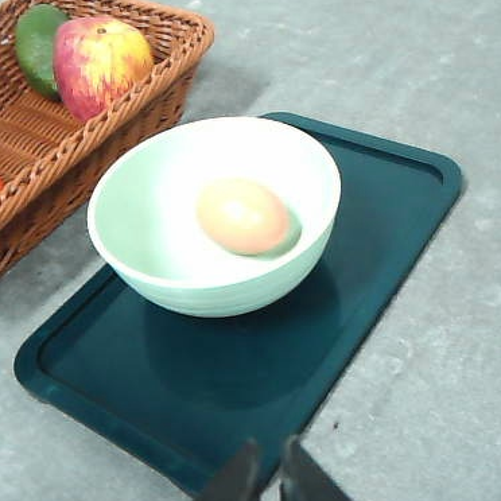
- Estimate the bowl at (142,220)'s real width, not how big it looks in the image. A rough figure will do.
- 127 millimetres
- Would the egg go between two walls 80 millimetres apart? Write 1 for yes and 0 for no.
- 1
